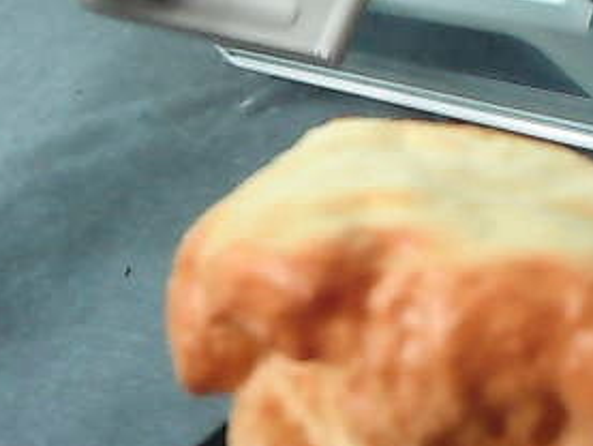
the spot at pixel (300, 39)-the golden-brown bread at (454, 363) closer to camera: the golden-brown bread at (454, 363)
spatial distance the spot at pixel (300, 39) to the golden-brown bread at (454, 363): 12 inches
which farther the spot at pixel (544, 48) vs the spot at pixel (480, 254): the spot at pixel (544, 48)
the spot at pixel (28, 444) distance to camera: 20 inches
